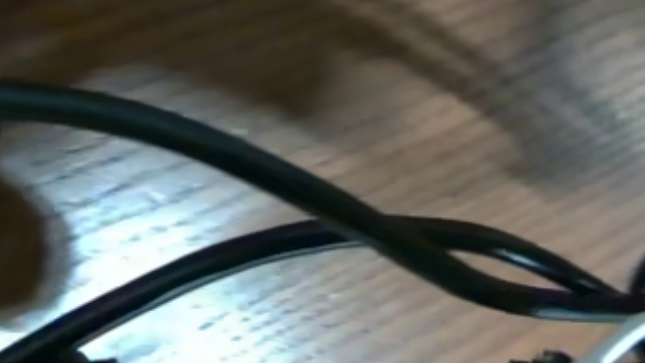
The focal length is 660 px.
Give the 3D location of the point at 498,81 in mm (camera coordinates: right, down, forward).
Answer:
(37, -21, 139)

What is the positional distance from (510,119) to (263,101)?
61 millimetres

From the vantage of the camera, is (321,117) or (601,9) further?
(601,9)

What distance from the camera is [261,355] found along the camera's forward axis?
13.5 centimetres

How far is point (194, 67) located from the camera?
0.105 meters

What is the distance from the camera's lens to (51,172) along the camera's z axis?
10.0 centimetres

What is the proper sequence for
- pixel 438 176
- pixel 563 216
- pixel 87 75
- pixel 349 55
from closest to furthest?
pixel 87 75 → pixel 349 55 → pixel 438 176 → pixel 563 216

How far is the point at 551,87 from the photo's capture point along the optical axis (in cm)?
14.7

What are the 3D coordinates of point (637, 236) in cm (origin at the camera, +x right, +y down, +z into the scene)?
(9.0, 1.6, 18.7)

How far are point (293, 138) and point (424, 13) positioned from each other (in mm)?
34

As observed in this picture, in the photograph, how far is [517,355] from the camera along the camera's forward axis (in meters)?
0.180

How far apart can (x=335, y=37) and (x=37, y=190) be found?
0.182 feet

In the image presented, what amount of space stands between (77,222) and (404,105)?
6.4 centimetres

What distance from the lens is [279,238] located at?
0.386ft

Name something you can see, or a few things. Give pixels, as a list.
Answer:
- black cord (333, 226)

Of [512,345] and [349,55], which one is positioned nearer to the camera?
[349,55]

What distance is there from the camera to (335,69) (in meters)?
0.118

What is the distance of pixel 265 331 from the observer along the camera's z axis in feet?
0.437
